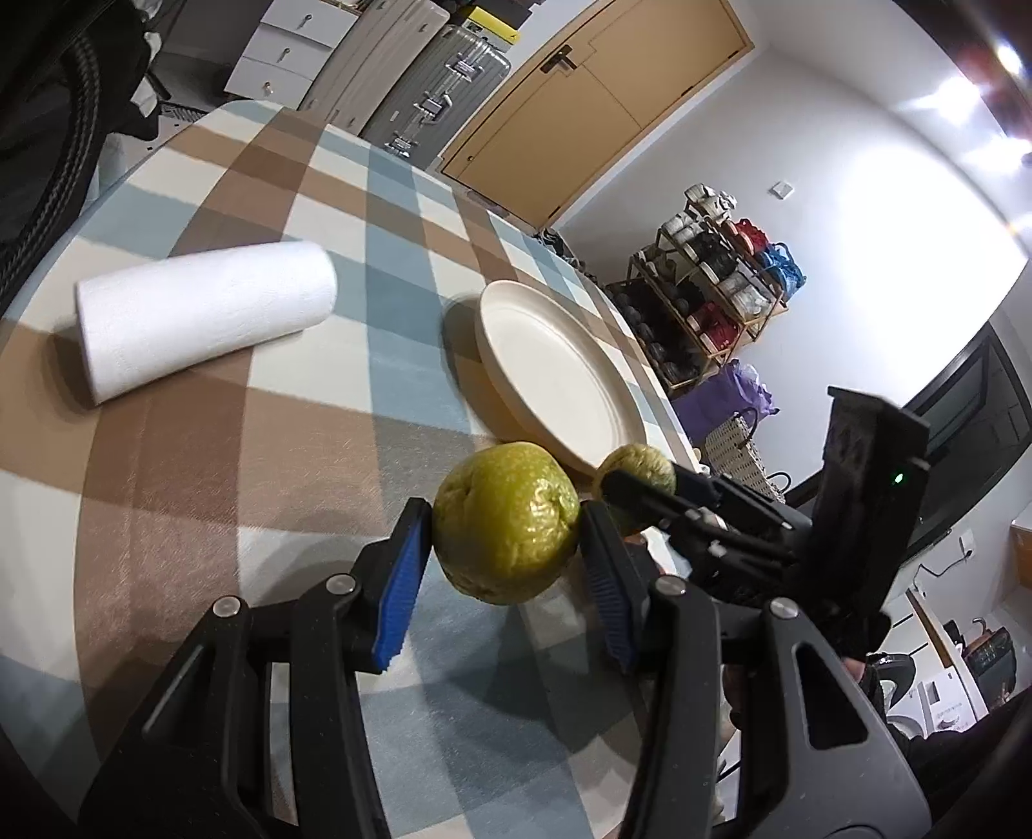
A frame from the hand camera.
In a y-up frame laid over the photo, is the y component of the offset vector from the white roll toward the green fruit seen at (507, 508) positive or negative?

negative

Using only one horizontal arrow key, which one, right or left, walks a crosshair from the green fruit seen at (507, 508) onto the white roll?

left

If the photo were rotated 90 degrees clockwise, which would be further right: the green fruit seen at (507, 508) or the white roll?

the white roll

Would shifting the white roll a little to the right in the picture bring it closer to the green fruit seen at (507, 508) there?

yes

